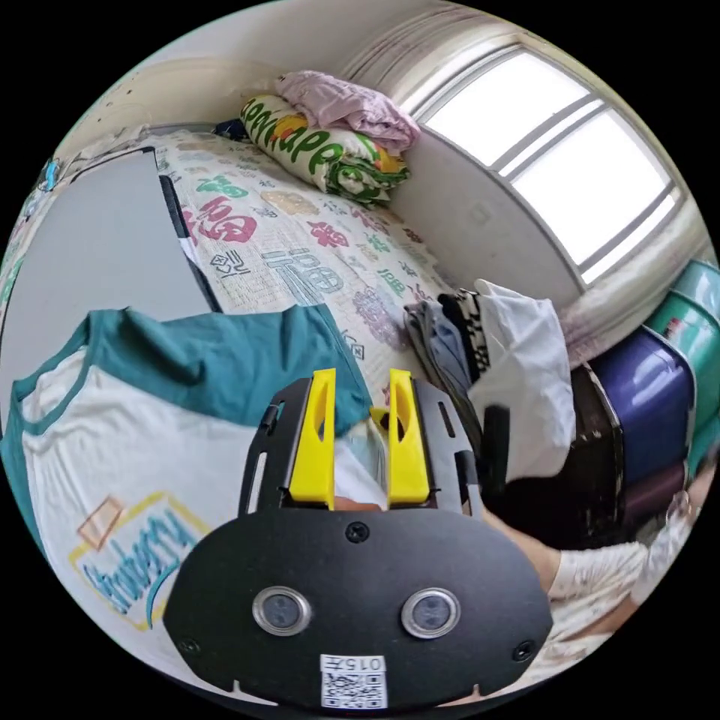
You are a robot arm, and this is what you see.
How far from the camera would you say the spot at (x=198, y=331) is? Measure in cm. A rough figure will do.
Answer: 30 cm.
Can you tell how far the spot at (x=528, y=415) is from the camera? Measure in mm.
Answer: 435 mm.
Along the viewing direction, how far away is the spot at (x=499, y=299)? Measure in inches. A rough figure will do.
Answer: 19 in.
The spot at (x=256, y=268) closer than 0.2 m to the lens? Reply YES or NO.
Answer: NO.
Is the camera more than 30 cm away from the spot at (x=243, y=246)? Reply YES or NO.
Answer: YES.
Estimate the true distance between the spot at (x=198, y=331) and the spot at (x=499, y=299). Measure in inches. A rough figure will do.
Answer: 27 in.
